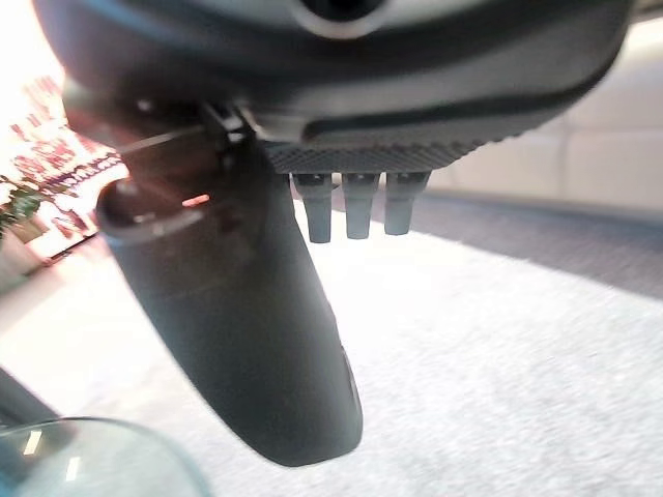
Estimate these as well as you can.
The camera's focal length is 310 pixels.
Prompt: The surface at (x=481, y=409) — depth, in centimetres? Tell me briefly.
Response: The camera is 44.8 cm from the surface at (x=481, y=409).

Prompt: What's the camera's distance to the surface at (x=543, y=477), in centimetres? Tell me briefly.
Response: The depth is 35.5 cm.

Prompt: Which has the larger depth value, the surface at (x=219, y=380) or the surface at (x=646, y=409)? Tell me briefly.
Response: I think the surface at (x=646, y=409).

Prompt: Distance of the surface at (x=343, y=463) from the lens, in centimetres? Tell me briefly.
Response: Approximately 47.3 cm.

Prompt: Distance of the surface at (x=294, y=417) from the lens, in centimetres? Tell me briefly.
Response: I'd estimate 8.3 cm.

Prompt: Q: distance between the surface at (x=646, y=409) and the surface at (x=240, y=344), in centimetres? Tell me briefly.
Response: My estimate is 51.2 cm.

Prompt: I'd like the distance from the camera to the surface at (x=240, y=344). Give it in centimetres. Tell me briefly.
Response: I'd estimate 7.0 cm.

